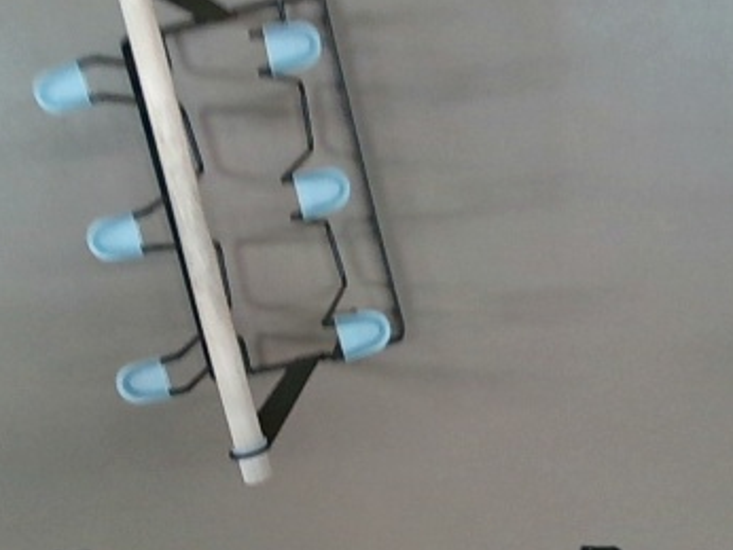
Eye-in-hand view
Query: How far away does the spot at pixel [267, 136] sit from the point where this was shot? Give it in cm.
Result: 52.3 cm
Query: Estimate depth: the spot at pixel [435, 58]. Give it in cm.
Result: 50.5 cm
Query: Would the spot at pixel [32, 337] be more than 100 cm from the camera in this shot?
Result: No
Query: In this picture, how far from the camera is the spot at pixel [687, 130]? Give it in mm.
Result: 500 mm
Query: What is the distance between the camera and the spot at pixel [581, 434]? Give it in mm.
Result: 538 mm
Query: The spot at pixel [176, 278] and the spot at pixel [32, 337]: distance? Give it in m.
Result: 0.109 m
